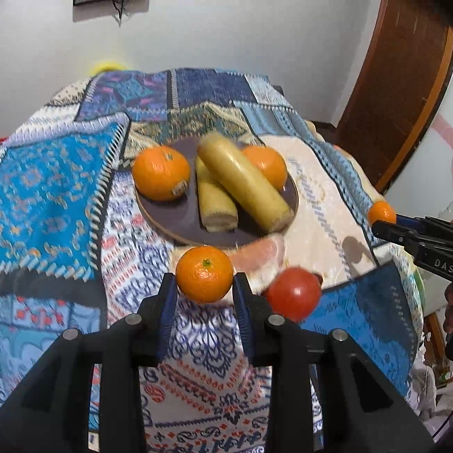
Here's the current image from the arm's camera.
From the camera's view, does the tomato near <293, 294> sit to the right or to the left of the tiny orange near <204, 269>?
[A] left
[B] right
[B] right
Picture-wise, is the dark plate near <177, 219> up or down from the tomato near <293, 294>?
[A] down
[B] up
[B] up
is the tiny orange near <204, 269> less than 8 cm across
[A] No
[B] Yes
[B] Yes
